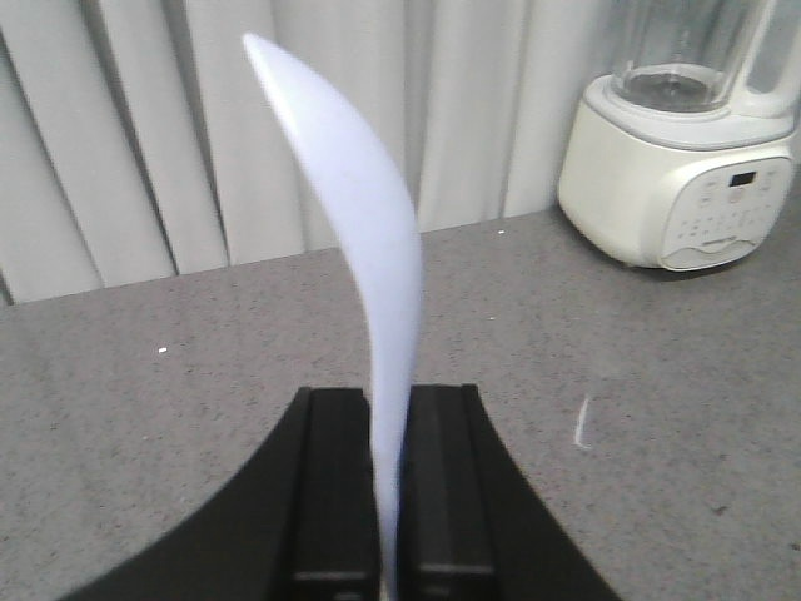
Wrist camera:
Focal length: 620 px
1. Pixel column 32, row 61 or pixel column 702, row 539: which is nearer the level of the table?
pixel column 702, row 539
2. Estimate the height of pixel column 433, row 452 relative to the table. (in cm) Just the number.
37.6
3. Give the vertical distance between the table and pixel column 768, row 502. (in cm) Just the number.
0.0
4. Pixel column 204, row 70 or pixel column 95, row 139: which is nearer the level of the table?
pixel column 95, row 139
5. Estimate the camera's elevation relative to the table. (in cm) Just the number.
45.7
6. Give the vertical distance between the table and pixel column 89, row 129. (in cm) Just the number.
19.4
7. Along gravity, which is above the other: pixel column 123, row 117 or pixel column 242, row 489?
pixel column 242, row 489
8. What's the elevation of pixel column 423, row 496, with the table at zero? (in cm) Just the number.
37.9
